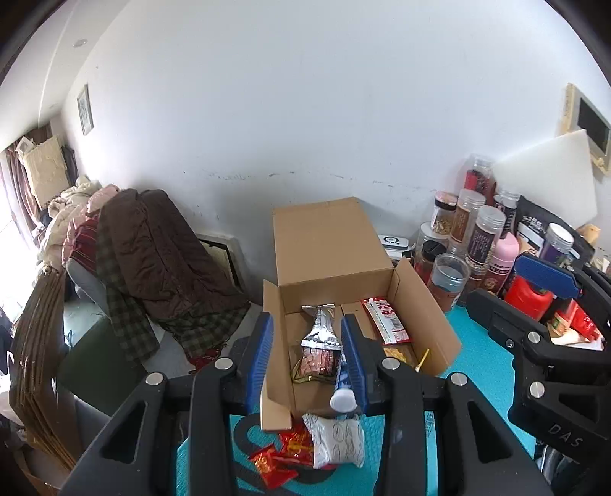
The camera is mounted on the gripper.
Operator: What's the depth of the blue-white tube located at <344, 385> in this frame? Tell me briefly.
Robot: Close to 25.1 cm.
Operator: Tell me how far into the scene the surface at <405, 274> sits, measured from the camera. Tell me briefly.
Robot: Roughly 40.2 cm from the viewpoint.
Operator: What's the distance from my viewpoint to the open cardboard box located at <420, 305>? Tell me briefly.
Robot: Its depth is about 35.2 cm.
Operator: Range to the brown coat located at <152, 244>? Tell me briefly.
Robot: 63.8 cm, roughly.
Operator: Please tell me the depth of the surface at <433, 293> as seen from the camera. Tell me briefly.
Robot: Around 41.9 cm.
